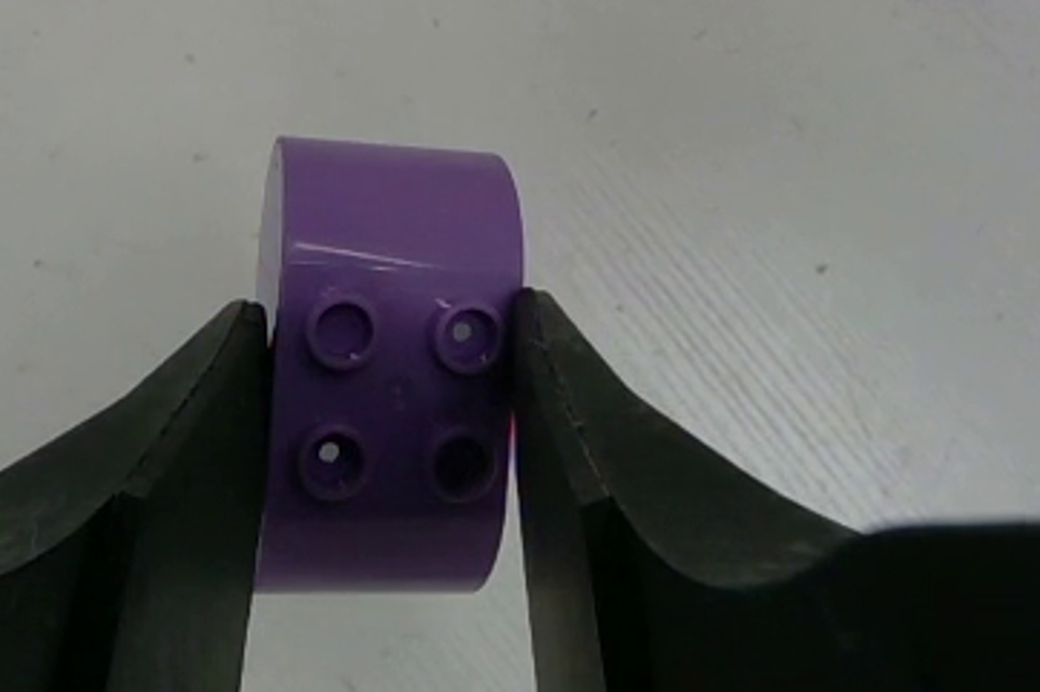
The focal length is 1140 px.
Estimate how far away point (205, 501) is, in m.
0.10
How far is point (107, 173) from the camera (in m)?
0.38
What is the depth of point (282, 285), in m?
0.14
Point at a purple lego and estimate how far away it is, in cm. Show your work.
Pixel: (392, 248)
Endpoints: (390, 147), (390, 587)
Apparent span = 587 − 147 = 440 px
True span ≈ 5.8 cm
Distance = focal length × true span / apparent span = 1140 × 5.8 / 440 = 15.0 cm
